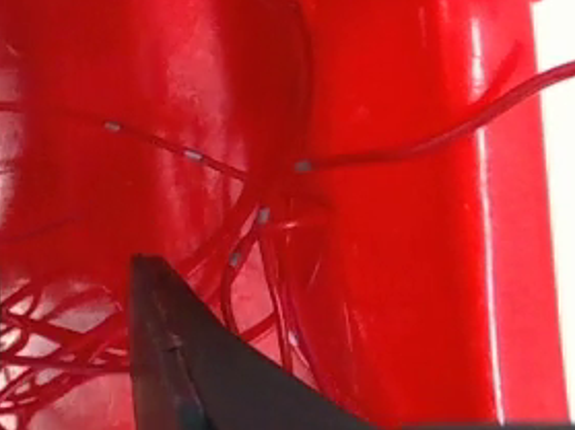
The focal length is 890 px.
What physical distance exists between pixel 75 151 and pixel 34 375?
4.7 cm

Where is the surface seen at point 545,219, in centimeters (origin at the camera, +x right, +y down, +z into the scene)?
(2.6, 0.0, 9.9)

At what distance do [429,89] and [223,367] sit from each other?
0.036 meters

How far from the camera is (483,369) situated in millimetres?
105

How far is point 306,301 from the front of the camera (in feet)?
0.582

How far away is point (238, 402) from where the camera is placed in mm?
86

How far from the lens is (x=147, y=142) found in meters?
0.167

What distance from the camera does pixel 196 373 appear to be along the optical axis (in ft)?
0.308

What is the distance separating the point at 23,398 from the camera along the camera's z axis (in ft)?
0.580

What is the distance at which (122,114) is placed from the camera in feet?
0.540

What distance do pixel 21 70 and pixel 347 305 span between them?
7.3cm

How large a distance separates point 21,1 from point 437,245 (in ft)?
0.296

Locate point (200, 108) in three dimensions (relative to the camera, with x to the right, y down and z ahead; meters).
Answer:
(-0.016, -0.020, 0.166)

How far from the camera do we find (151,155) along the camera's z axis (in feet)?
0.550

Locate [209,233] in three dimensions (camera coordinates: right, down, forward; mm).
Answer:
(-15, 4, 173)

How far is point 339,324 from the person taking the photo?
0.172 meters

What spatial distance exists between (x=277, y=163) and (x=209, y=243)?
0.020 meters
